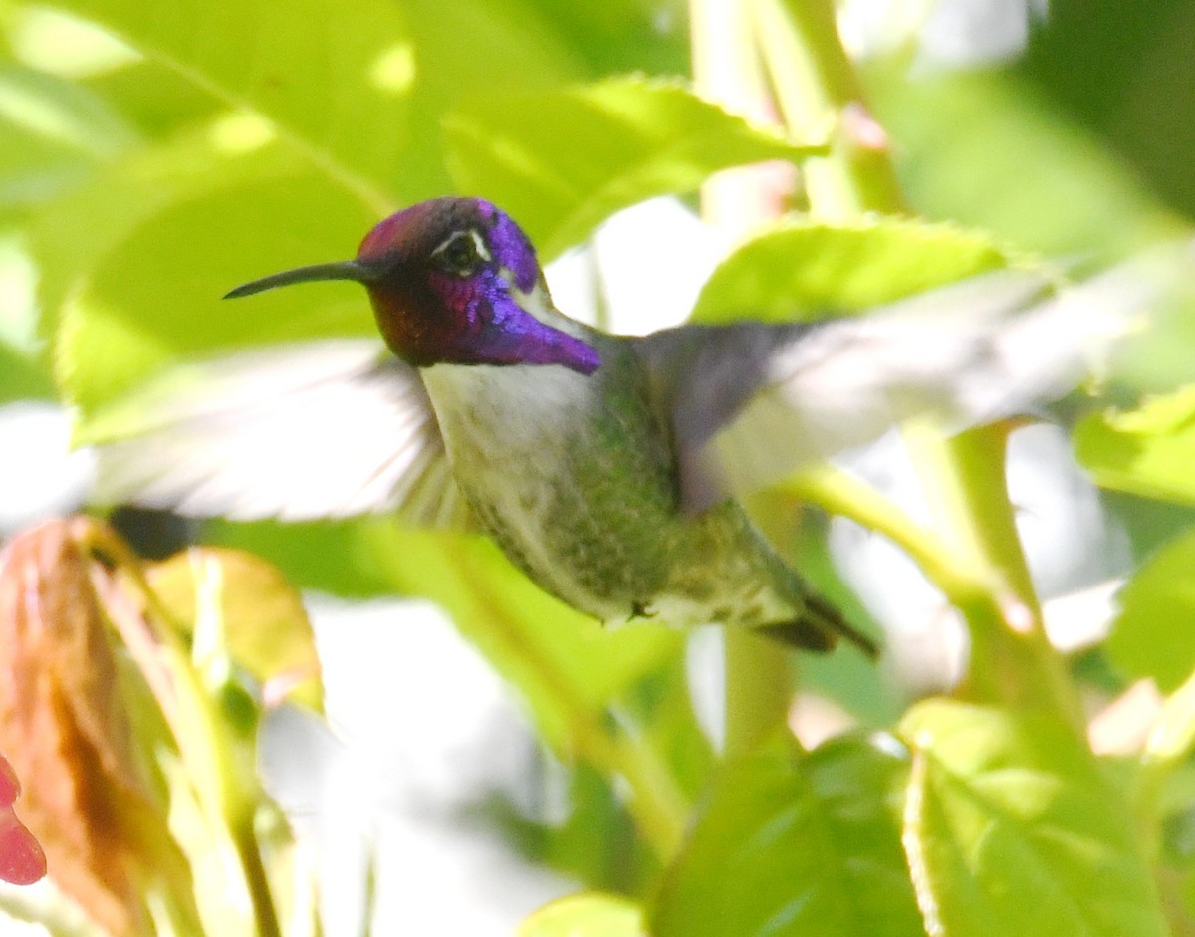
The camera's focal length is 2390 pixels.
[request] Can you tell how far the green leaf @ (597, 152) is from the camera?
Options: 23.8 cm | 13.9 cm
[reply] 23.8 cm
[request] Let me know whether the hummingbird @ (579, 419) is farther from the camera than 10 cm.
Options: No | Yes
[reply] Yes
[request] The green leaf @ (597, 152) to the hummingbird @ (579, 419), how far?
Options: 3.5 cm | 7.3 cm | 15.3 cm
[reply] 3.5 cm
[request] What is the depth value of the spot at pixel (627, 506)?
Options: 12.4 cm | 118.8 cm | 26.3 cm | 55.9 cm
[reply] 26.3 cm
